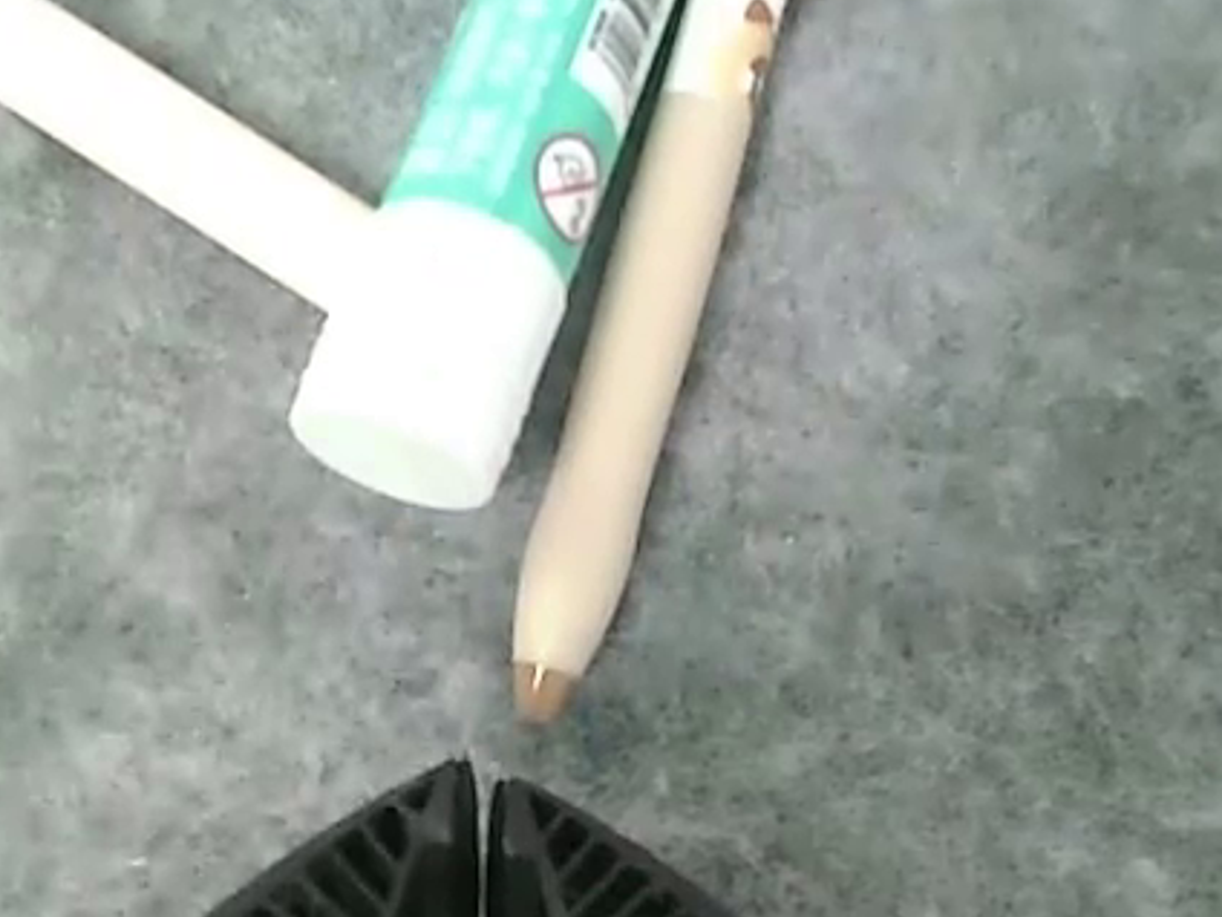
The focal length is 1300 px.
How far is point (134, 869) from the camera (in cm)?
13.6
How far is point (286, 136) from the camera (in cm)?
14.3
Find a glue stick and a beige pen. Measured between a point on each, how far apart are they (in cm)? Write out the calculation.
Glue stick: at (433, 341), depth: about 11.6 cm
Beige pen: at (580, 543), depth: about 13.3 cm
Difference across the image: about 2.2 cm
Depth difference = 13.3 - 11.6 = 1.7 cm
Straight-line distance = sqrt(difference across the image^2 + depth difference^2) = sqrt(2.2^2 + 1.7^2) = 2.8 cm
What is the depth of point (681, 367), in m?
0.14
